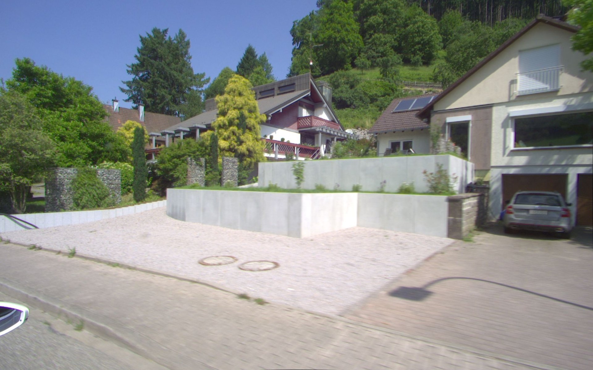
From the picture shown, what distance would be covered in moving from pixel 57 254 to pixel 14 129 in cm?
673

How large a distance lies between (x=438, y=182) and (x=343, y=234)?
340 cm

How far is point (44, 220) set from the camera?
1059cm

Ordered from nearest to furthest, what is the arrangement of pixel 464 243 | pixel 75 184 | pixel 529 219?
pixel 464 243 < pixel 529 219 < pixel 75 184

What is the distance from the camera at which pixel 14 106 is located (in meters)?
10.5

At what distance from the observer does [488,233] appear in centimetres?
1063

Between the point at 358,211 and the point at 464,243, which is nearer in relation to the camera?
the point at 464,243

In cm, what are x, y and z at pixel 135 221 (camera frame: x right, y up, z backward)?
(-602, -110, -1128)

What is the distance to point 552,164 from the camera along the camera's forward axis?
13095mm

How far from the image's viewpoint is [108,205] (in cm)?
1319

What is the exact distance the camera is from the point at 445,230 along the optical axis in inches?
358

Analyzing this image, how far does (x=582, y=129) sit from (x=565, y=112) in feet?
27.3

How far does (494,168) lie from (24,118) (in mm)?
19022

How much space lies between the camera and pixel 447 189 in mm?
10058

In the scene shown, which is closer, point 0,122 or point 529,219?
point 529,219

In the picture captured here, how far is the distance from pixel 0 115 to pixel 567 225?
1826 centimetres

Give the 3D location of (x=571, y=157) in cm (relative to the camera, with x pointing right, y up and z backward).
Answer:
(1152, 135, -1271)

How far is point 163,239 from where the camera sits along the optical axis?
799 centimetres

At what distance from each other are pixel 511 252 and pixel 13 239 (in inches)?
519

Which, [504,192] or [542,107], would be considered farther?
[504,192]

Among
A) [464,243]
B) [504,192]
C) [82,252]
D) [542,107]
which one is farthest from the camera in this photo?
[504,192]

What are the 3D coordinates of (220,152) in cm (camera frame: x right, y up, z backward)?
(-484, 230, -1917)

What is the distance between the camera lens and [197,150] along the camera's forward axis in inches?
629
